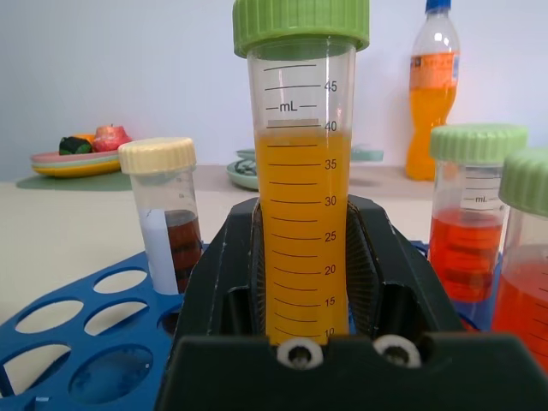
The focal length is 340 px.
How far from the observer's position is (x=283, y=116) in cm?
8.4

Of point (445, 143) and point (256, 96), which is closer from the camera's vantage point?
point (256, 96)

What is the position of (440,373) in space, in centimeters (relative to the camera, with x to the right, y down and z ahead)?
(2.6, 2.6, 5.2)

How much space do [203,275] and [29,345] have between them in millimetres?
126

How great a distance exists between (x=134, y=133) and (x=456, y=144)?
2.320 ft

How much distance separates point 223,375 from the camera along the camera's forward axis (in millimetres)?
53

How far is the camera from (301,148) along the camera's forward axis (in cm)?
8.5

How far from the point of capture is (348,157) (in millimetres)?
91

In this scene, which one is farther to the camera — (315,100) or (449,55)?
(449,55)

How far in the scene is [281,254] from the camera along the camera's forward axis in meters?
0.10

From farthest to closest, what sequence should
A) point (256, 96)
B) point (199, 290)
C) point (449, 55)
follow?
1. point (449, 55)
2. point (256, 96)
3. point (199, 290)

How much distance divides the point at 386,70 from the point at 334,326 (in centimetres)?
54.4

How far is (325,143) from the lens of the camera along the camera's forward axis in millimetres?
85

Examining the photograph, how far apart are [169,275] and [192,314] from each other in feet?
0.40

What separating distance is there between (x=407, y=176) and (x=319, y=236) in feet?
1.63

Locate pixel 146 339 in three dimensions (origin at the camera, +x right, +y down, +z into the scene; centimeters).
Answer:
(-5.4, 5.8, 14.4)

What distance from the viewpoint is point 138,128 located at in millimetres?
727

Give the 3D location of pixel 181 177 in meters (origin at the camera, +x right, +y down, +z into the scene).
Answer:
(-0.044, -0.013, 0.165)

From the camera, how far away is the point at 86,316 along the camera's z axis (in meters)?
0.16

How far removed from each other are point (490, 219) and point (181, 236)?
0.476 feet

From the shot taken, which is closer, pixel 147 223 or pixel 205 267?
pixel 205 267

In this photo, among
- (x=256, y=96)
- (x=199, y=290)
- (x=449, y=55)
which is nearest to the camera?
(x=199, y=290)

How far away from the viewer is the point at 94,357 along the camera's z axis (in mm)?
137
